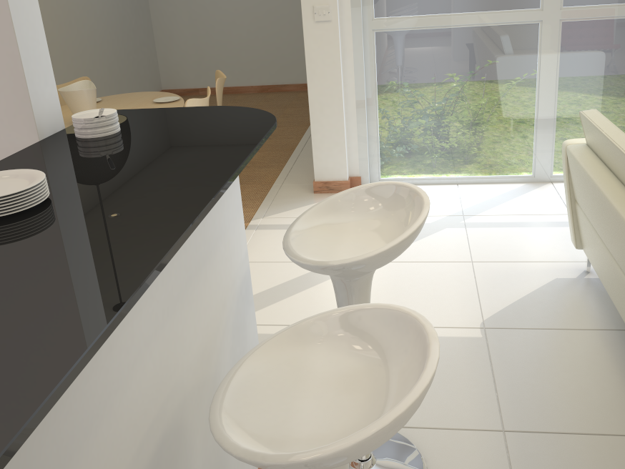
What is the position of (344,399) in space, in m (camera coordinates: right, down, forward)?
(0.06, 0.31, 1.23)

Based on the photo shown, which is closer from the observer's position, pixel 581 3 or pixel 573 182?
pixel 573 182

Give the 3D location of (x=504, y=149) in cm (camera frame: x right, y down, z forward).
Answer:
(144, -64, 470)

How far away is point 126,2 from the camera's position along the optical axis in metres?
8.00

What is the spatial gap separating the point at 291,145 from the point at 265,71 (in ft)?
9.66

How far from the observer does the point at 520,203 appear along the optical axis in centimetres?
441

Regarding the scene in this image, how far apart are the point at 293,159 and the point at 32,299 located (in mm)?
4828

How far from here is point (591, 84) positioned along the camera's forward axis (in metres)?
4.42

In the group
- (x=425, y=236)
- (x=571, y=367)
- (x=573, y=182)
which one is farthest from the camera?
(x=425, y=236)

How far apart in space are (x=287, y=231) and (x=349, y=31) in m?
2.91

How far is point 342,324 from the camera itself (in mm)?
1398

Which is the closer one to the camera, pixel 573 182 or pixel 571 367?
pixel 571 367

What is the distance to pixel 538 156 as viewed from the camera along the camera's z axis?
4679 millimetres

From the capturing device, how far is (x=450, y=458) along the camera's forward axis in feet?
7.51

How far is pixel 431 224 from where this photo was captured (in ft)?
13.8

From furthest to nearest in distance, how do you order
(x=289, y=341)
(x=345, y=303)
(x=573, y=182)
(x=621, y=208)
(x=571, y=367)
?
(x=573, y=182), (x=571, y=367), (x=621, y=208), (x=345, y=303), (x=289, y=341)

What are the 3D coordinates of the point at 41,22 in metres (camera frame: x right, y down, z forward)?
(-0.86, -0.68, 1.99)

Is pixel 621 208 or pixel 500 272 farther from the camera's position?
pixel 500 272

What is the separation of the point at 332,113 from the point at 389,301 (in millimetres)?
1825

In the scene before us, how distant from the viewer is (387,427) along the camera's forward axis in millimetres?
1024

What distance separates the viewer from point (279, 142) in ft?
20.9

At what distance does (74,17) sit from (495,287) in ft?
18.3

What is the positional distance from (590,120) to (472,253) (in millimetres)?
1149
